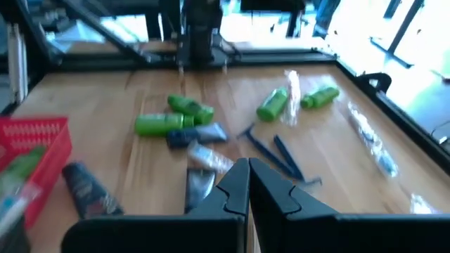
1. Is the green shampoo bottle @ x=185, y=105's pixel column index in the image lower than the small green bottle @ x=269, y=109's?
Yes.
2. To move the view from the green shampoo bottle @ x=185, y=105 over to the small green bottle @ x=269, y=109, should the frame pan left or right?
Right.
